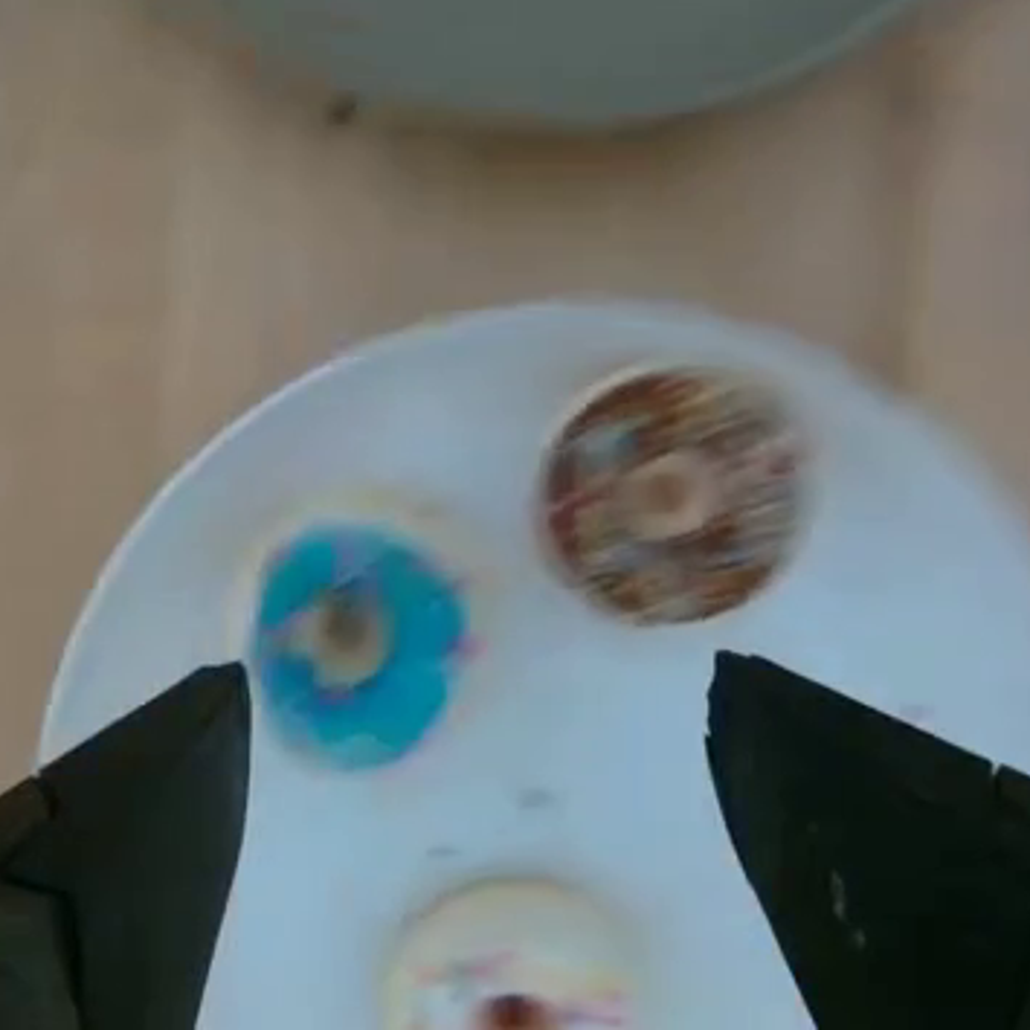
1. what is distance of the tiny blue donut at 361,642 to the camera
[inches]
7.0 in.
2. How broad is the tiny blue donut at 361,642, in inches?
1.7 in.
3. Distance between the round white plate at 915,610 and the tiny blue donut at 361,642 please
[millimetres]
107 mm.
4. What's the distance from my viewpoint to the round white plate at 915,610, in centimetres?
18.0 cm.
